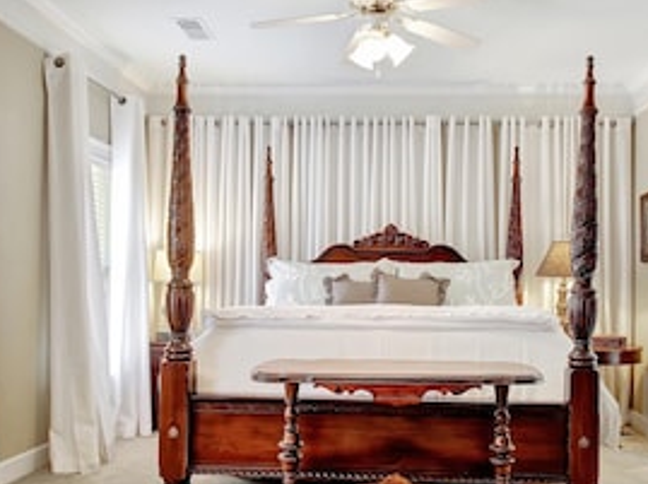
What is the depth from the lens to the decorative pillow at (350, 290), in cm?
545.3
